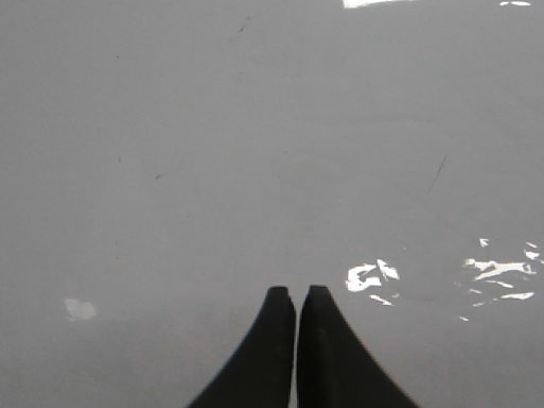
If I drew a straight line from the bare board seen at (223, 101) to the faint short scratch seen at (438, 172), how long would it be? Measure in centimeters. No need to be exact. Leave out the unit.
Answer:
9
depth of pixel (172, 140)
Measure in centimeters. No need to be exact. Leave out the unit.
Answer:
21
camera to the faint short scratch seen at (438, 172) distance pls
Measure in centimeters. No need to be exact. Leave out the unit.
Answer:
20
